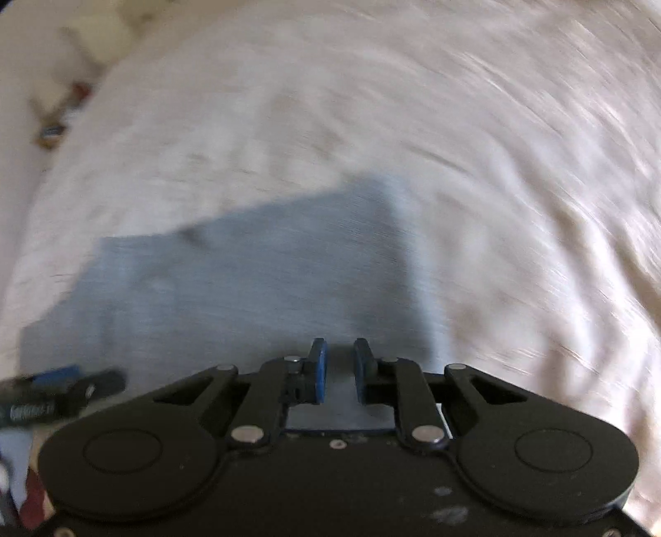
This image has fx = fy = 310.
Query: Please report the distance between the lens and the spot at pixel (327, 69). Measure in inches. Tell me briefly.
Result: Relative to the camera, the spot at pixel (327, 69) sits at a depth of 12.2 inches.
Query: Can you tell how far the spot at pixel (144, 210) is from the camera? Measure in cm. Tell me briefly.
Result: The spot at pixel (144, 210) lies at roughly 32.3 centimeters from the camera.
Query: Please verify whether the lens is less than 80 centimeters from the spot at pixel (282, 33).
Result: yes
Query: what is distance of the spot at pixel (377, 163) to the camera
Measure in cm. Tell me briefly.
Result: The spot at pixel (377, 163) is at a depth of 23.3 centimeters.
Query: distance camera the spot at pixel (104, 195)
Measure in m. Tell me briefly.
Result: The spot at pixel (104, 195) has a depth from the camera of 0.393 meters.
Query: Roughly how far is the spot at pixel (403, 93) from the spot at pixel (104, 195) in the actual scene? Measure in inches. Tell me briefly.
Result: distance from the spot at pixel (403, 93) to the spot at pixel (104, 195) is roughly 18.8 inches
